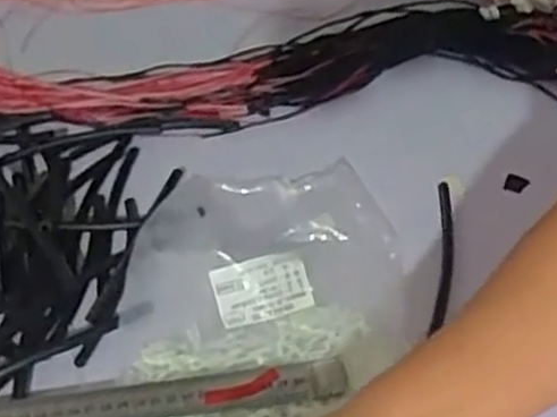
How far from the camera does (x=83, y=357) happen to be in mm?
548

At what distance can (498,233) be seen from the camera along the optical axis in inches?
22.99

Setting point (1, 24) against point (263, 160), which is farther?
point (1, 24)

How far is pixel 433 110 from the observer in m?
0.658

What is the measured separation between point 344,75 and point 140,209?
0.204m

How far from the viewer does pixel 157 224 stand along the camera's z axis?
1.943ft

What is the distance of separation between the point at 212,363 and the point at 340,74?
274mm

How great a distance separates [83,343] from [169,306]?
60mm

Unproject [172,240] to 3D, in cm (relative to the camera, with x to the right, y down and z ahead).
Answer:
(-7.5, 2.3, 58.9)

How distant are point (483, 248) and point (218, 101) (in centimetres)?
25.7

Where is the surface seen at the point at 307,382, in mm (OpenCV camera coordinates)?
(20, 109, 503)

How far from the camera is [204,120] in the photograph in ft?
2.213

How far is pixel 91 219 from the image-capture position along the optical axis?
0.626m

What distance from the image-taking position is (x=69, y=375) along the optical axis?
1.786 ft

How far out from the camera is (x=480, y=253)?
0.575 meters

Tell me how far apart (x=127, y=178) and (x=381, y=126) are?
210 mm

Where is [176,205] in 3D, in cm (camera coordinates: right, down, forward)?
(-7.4, -0.3, 59.6)

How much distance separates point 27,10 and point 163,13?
0.128m

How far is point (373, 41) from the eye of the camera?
0.679 metres

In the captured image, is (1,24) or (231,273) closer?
(231,273)

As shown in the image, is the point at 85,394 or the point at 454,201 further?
the point at 454,201

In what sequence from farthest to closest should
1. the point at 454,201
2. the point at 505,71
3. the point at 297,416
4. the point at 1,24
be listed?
1. the point at 1,24
2. the point at 505,71
3. the point at 454,201
4. the point at 297,416

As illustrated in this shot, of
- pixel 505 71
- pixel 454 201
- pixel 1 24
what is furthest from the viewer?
pixel 1 24
